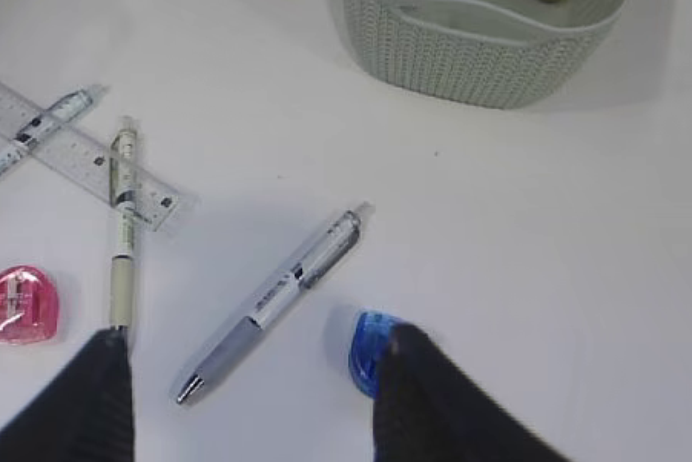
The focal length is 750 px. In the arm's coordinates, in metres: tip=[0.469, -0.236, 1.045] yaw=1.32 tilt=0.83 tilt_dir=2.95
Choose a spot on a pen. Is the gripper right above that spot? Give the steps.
Pen: pixel (342, 234)
Where the gripper would land: (273, 456)
Gap right in the image ≈ 0.041 m
Gap up in the image ≈ 0.115 m
Image right, in the arm's axes = (cos(yaw), sin(yaw)) = (cos(1.32), sin(1.32)) = (0.248, 0.969)
Image up, in the arm's axes = (-sin(yaw), cos(yaw)) = (-0.969, 0.248)
Move = gap right · image right + gap up · image up = 0.041 · (0.248, 0.969) + 0.115 · (-0.969, 0.248) = (-0.101, 0.068) m
New position = tip + move = (0.469, -0.236) + (-0.101, 0.068) = (0.368, -0.168) m
Length of the move = √((-0.101)² + 0.068²) = 0.122 m
Lined up (within 0.02 m)? 0.122 ≥ 0.02, so no
